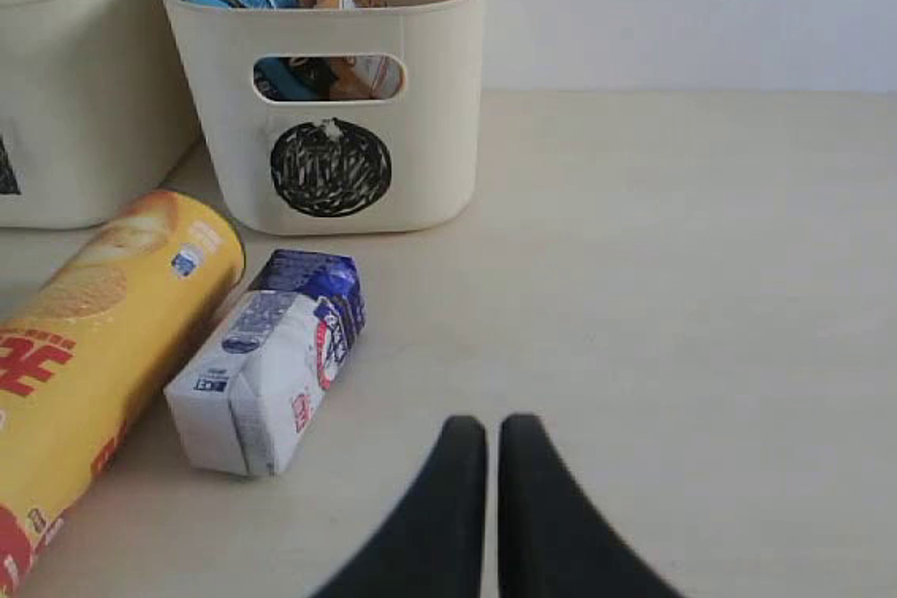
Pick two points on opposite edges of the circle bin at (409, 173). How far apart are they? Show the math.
True size ~ 15.8 cm
Edges: (187, 73), (480, 73)
Apparent size = 480 - 187 = 293 px
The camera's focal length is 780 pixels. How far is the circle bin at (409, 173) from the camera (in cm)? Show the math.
Distance from the camera = focal length * true size / apparent size = 780 * 15.8 / 293 = 42.1 cm
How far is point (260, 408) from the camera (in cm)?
30.8
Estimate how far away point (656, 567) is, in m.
0.301
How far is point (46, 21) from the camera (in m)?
0.402
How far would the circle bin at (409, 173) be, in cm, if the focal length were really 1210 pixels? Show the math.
Distance from the camera = focal length * true size / apparent size = 1210 * 15.8 / 293 = 65.2 cm
